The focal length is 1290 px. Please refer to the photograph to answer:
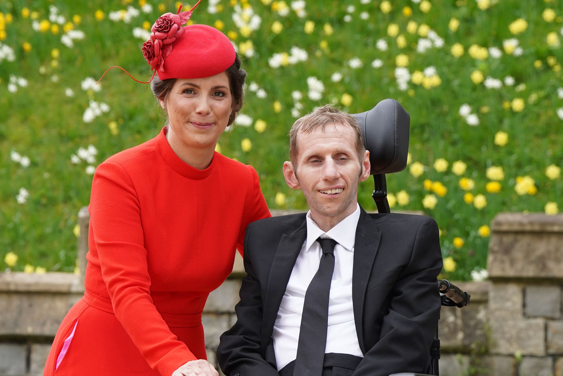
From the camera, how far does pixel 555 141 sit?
8297 millimetres

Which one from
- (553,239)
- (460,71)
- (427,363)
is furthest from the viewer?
(460,71)

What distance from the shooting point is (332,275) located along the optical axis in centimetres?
463

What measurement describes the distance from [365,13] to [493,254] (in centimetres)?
404

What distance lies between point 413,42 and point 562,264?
3.51 meters

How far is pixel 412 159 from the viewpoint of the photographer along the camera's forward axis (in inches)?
329

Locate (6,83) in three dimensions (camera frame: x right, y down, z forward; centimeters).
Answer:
(-231, -88, 1080)

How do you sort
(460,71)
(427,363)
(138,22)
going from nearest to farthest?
(427,363), (460,71), (138,22)

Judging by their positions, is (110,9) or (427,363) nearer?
(427,363)

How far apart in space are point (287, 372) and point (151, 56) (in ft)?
3.97

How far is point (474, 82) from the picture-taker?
29.2 ft

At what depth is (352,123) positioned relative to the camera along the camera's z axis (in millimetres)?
4809

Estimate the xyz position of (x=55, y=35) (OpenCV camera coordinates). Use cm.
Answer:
(-197, -133, 1122)

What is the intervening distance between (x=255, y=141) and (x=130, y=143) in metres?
0.94

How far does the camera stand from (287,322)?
4.64 metres

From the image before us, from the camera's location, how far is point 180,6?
15.1 ft

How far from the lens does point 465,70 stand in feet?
29.5

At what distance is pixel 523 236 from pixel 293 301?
2.34m

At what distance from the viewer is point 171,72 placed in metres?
4.45

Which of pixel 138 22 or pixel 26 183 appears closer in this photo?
pixel 26 183

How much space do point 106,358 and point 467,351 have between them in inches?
113

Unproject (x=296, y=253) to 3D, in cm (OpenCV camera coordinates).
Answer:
(6, 24, 477)

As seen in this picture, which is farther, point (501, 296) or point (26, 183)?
point (26, 183)
